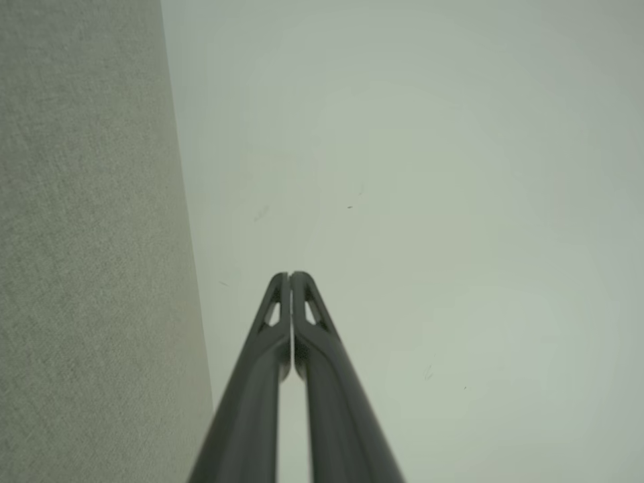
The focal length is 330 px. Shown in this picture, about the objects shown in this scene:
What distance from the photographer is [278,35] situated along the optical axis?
44.3 cm

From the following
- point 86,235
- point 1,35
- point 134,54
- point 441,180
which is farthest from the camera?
point 441,180

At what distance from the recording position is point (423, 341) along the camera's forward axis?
2.216 ft

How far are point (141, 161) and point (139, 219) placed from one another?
0.043m

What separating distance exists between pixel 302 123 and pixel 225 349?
1.690 ft

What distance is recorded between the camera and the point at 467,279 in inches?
24.30

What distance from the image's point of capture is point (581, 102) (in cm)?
48.1

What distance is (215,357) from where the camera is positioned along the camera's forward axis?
2.378 feet

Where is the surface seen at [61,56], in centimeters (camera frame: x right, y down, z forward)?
(-12.8, -9.1, 14.2)

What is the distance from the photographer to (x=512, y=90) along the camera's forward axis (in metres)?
0.475

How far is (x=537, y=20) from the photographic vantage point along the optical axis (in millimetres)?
434

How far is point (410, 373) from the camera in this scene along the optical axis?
2.326 ft

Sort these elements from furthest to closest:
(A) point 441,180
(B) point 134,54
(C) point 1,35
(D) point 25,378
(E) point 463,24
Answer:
(A) point 441,180 → (E) point 463,24 → (B) point 134,54 → (D) point 25,378 → (C) point 1,35

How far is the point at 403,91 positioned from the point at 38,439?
53.7 centimetres

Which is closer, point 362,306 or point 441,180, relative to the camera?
point 441,180

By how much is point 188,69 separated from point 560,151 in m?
0.556

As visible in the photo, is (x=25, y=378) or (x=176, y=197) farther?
(x=176, y=197)

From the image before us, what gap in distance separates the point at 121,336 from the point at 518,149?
55.9 cm

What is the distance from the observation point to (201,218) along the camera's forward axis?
0.570 metres

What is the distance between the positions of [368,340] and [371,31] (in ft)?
1.751

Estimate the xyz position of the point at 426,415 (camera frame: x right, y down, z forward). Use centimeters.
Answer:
(22.9, 38.5, 76.6)

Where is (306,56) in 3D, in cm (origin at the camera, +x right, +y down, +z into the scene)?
(-2.3, -26.3, 46.0)

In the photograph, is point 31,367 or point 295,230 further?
point 295,230
